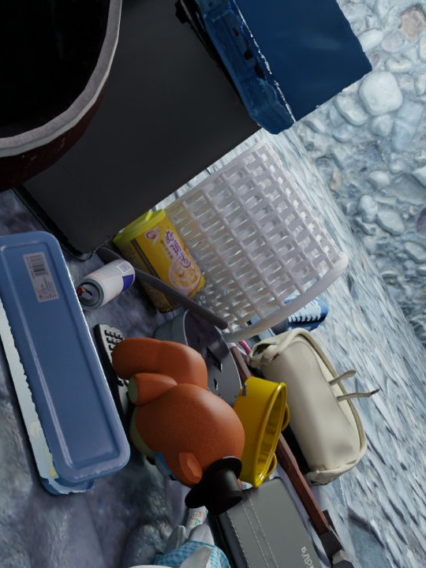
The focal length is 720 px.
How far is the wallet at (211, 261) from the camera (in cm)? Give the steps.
Opposite edges: (211, 235), (217, 297)
True span ≈ 9.4 cm
Span in pixels = √((217 - 211)² + (297 - 235)²) = 62 px
Distance = focal length × true span / span in pixels = 720 × 9.4 / 62 = 109.2 cm
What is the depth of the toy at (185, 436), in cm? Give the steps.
Opposite edges: (126, 338), (231, 508)
True span ≈ 17.6 cm
Span in pixels = √((231 - 126)² + (508 - 338)²) = 200 px
Distance = focal length × true span / span in pixels = 720 × 17.6 / 200 = 63.4 cm
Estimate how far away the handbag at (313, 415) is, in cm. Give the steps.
Opposite edges: (282, 333), (351, 469)
True span ≈ 21.4 cm
Span in pixels = √((351 - 282)² + (469 - 333)²) = 153 px
Distance = focal length × true span / span in pixels = 720 × 21.4 / 153 = 100.7 cm
